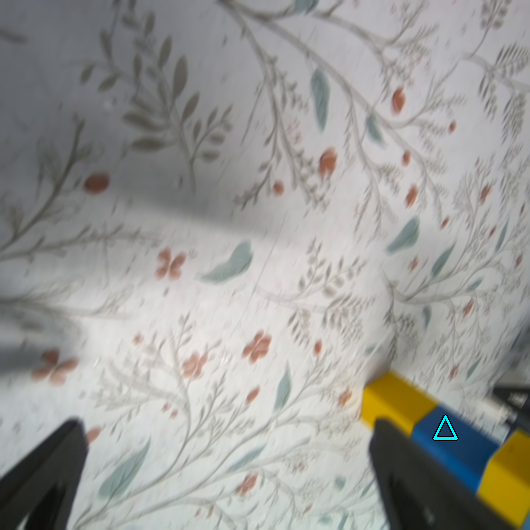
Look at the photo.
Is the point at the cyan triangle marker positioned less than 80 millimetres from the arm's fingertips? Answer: no
